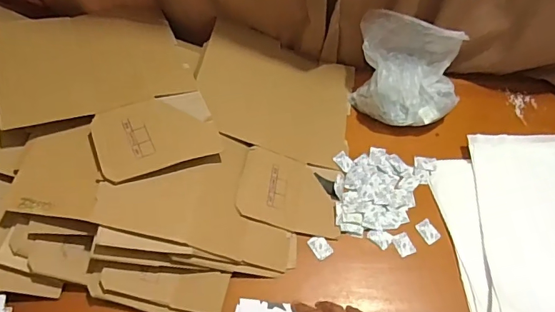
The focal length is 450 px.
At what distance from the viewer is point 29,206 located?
0.684 meters

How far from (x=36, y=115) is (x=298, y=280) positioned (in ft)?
1.656

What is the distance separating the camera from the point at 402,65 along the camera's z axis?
2.836ft

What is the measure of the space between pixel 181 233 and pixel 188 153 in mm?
130

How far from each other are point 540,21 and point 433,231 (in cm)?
44.5

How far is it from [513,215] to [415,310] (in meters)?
0.260

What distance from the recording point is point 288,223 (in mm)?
770

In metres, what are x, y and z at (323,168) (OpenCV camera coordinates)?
(0.085, 0.024, 0.834)

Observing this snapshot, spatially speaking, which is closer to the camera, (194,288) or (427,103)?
(194,288)

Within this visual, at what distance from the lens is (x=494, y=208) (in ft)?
2.590

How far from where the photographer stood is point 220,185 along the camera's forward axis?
747mm

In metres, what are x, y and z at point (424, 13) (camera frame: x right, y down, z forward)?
(0.273, -0.265, 0.822)

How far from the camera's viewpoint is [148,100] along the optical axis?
2.521 feet

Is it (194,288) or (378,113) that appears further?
(378,113)

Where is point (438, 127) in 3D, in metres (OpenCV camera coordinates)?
(0.327, -0.058, 0.902)

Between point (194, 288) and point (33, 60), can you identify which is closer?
point (194, 288)

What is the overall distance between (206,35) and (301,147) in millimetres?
299

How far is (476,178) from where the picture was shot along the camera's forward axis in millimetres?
814

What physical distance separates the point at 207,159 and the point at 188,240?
0.139m

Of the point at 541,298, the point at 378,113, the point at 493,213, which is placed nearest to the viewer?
the point at 541,298

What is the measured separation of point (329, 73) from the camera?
0.956m

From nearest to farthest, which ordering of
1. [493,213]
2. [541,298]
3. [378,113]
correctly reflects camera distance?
[541,298], [493,213], [378,113]

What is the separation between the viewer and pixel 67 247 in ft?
2.318
